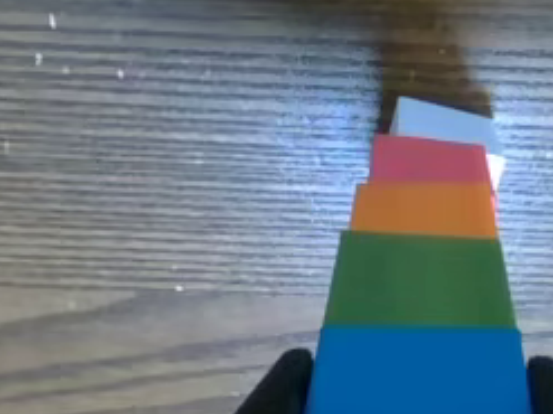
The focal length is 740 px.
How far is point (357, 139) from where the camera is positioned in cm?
19.4

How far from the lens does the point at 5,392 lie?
0.827 feet

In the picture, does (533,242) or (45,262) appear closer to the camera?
(533,242)

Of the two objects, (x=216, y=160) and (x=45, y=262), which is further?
(x=45, y=262)

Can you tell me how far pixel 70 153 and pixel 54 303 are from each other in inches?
1.96

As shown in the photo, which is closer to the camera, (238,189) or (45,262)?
(238,189)

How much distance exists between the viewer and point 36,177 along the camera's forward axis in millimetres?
215

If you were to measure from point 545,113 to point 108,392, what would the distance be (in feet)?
0.524

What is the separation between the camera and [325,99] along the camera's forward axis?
191 millimetres

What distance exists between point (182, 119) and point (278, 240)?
4.3 centimetres

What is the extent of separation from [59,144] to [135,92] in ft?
0.087

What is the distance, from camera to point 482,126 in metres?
0.181

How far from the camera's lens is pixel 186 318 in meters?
0.229

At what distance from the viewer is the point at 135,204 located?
0.702 ft

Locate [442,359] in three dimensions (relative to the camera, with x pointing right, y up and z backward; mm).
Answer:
(19, -18, -83)

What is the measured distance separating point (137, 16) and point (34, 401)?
0.132m

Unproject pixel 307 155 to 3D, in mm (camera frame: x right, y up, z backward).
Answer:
(9, 14, -199)

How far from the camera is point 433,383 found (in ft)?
0.263

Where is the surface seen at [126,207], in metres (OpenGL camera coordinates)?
(-0.040, 0.000, -0.214)

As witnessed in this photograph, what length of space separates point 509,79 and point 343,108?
0.143 ft

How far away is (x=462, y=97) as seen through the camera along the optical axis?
0.183m
